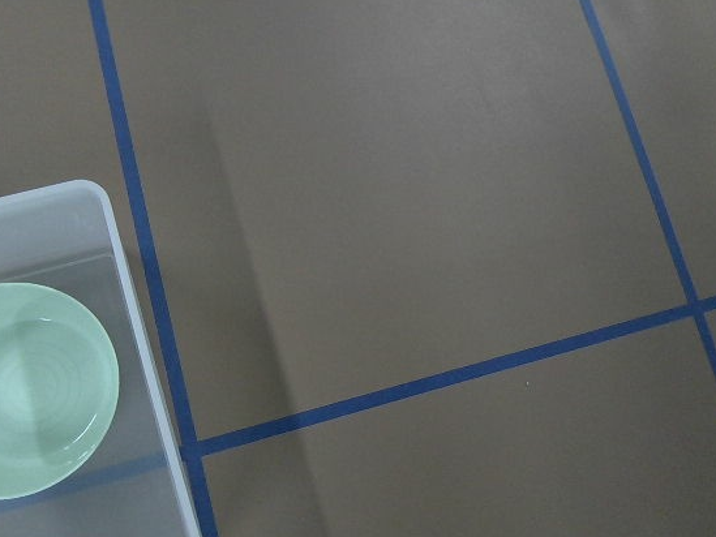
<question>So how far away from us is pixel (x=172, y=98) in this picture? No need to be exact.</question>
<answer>About 43 cm.</answer>
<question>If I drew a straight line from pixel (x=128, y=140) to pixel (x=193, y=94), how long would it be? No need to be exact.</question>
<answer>About 6 cm.</answer>
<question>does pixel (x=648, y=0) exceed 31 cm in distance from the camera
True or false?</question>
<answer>True.</answer>
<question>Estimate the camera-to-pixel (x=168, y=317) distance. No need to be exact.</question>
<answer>About 40 cm.</answer>
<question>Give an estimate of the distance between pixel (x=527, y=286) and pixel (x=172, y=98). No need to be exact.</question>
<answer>About 30 cm.</answer>
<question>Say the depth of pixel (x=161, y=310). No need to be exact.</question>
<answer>About 40 cm.</answer>
